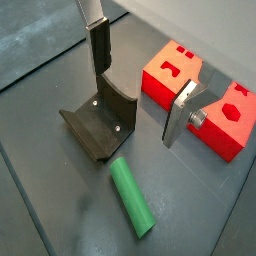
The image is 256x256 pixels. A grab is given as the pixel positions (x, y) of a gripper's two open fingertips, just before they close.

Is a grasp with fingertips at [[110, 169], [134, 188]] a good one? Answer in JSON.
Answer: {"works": false, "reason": "finger_hits_object"}

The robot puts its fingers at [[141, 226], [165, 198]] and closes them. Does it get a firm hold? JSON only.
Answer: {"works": false, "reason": "finger_hits_object"}

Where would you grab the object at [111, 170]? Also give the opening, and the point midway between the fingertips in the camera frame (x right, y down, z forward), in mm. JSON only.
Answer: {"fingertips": [[117, 207], [143, 187]], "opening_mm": 54, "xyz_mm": [9, 91, 273]}

